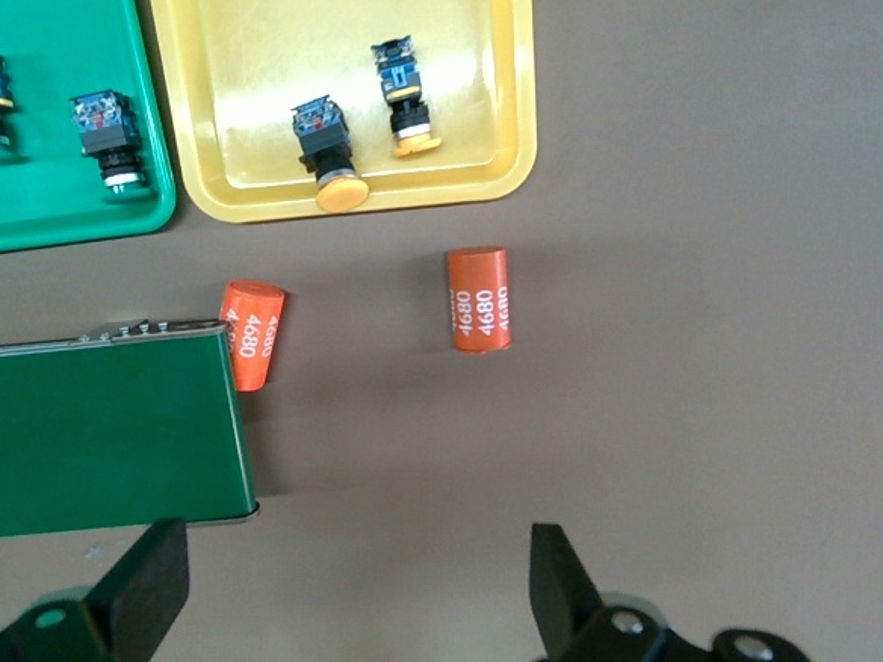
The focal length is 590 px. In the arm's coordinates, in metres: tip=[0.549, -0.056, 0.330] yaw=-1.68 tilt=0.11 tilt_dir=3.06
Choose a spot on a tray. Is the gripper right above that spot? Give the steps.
Tray: at (505, 109)
Where the gripper would land: (384, 306)
Error right in the image: about 0.094 m
Error up in the image: about 0.154 m
Image right, in the arm's axes = (cos(yaw), sin(yaw)) = (cos(-1.68), sin(-1.68)) = (-0.109, -0.994)
Image up, in the arm's axes = (-sin(yaw), cos(yaw)) = (0.994, -0.109)
Move = error right * image right + error up * image up = 0.094 * (-0.109, -0.994) + 0.154 * (0.994, -0.109) = (0.143, -0.110) m
Goal = tip + move = (0.549, -0.056) + (0.143, -0.110) = (0.692, -0.166) m
Distance to move = sqrt(0.143^2 + (-0.110)^2) = 0.180 m
Lined up (within 0.02 m)? 0.180 >= 0.02, so no
